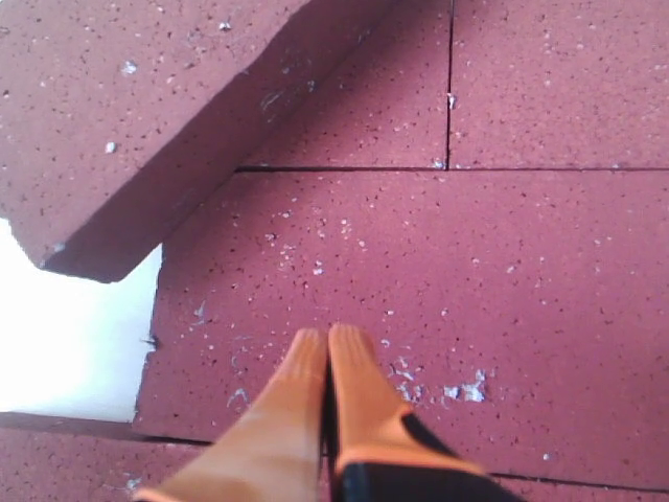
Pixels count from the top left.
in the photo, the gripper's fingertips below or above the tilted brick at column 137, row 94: below
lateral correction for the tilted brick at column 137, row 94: left
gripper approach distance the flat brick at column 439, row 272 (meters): 0.093
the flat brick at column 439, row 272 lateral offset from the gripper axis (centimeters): right: 4.6
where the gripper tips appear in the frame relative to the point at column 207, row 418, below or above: above
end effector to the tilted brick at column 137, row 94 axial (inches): 4.4
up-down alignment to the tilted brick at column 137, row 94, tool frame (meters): up: 0.050
